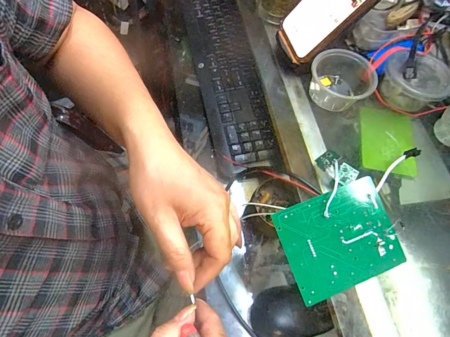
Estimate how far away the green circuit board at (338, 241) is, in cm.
29.3
